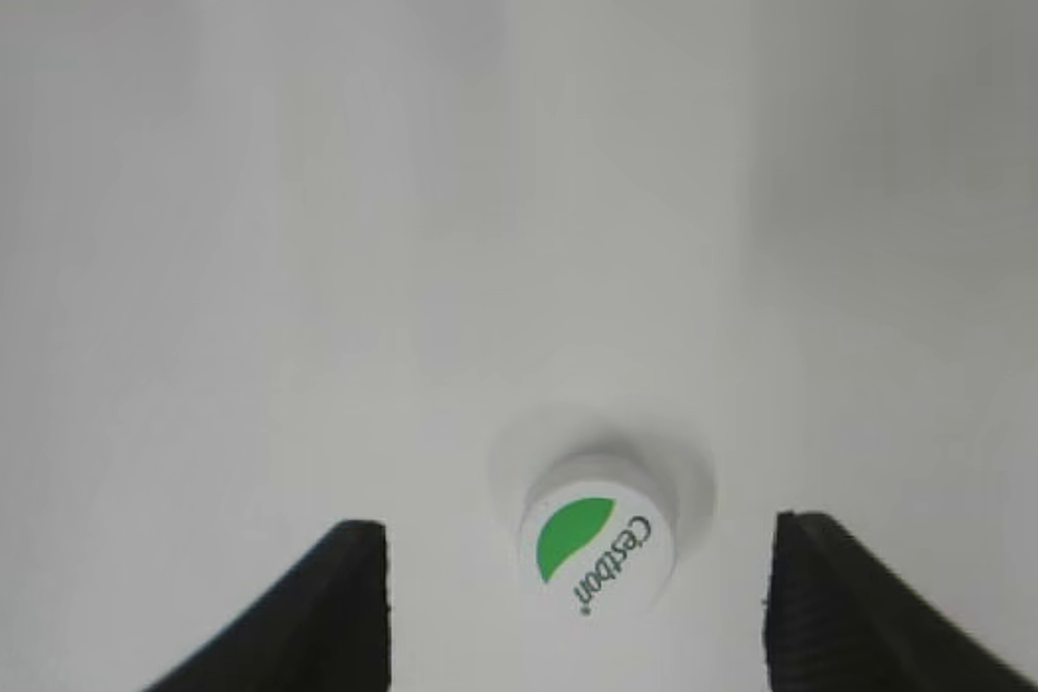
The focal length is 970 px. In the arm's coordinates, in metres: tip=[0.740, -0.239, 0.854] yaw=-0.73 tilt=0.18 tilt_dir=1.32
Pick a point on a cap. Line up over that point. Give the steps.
Cap: pixel (598, 536)
Going straight down, the gripper lands at: (610, 381)
Error right in the picture ≈ -0.001 m
Error up in the picture ≈ -0.027 m
Picture right, in the arm's axes = (cos(yaw), sin(yaw)) = (cos(-0.73), sin(-0.73)) = (0.745, -0.667)
Picture up, in the arm's axes = (-sin(yaw), cos(yaw)) = (0.667, 0.745)
Move = error right · picture right + error up · picture up = -0.001 · (0.745, -0.667) + (-0.027) · (0.667, 0.745) = (-0.019, -0.019) m
Goal = tip + move = (0.740, -0.239) + (-0.019, -0.019) = (0.721, -0.258) m
Length of the move = √((-0.019)² + (-0.019)²) = 0.027 m
Lined up before the move (within 0.02 m)? 0.027 ≥ 0.02, so no
